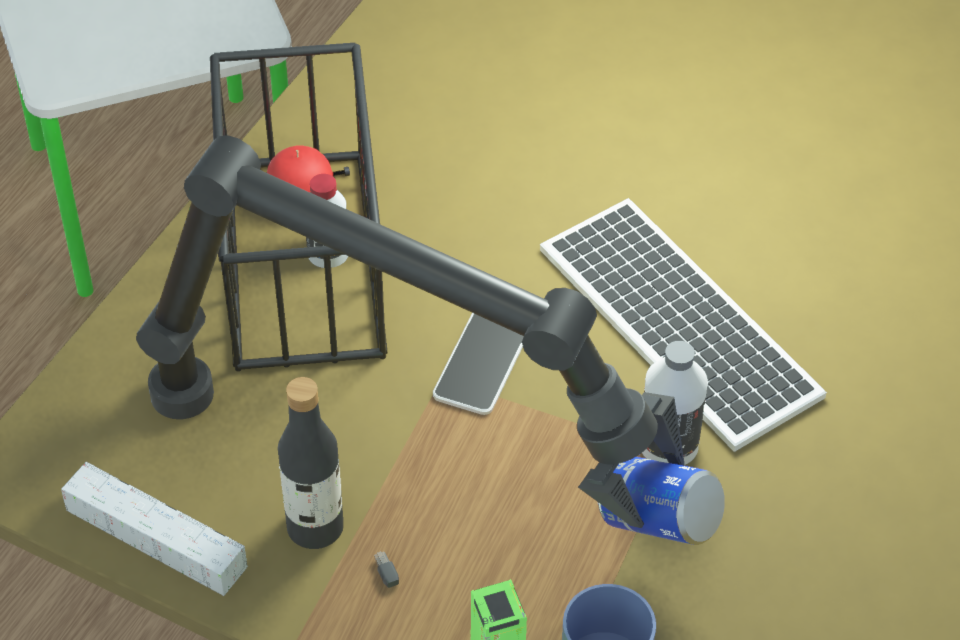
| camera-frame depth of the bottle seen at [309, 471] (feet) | 7 |
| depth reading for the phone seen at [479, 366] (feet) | 8 |
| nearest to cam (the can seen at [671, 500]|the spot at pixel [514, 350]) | can seen at [671, 500] |
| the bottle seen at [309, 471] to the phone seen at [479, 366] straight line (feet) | 1 |
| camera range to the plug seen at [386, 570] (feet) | 7 |
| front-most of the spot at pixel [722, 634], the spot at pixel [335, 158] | spot at pixel [722, 634] |
